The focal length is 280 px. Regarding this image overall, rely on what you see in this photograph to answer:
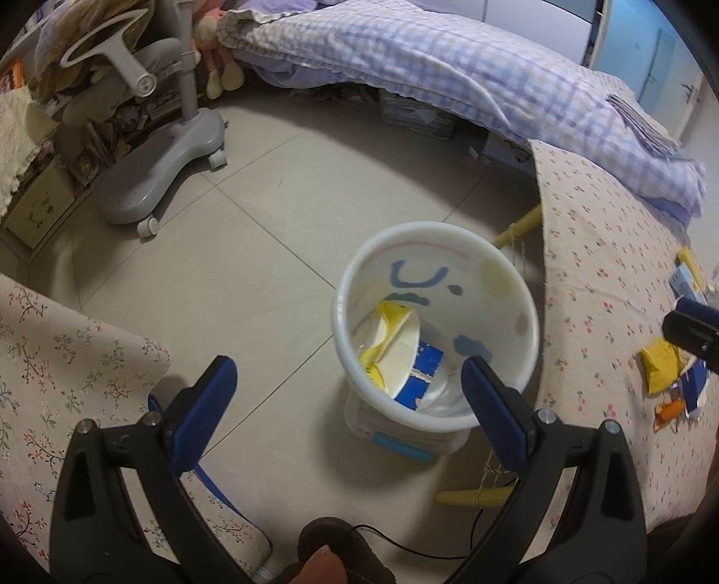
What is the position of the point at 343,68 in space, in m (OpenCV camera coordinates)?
(-0.016, -0.630, 0.634)

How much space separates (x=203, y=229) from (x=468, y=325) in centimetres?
66.1

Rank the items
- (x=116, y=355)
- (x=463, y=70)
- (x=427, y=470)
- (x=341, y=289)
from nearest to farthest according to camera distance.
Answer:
(x=341, y=289)
(x=116, y=355)
(x=427, y=470)
(x=463, y=70)

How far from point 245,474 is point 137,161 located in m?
0.984

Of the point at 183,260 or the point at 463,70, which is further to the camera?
the point at 183,260

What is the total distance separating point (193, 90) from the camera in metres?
0.699

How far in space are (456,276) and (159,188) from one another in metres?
0.803

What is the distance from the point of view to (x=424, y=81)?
1.675ft

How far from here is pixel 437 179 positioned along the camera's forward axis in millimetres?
739

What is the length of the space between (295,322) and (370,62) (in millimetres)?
683

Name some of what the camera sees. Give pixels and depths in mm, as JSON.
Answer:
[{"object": "white bin", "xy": [494, 265], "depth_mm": 248}, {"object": "tiled floor", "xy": [252, 251], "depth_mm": 616}]

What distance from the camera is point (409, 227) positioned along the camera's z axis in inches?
9.72

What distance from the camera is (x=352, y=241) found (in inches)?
24.67

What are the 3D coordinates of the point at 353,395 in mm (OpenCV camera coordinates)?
(6, 150, 350)

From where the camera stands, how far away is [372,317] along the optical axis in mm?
332

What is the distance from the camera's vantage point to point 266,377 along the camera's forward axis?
0.479 meters

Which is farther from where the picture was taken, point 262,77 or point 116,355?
point 262,77

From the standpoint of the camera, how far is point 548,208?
27.2cm
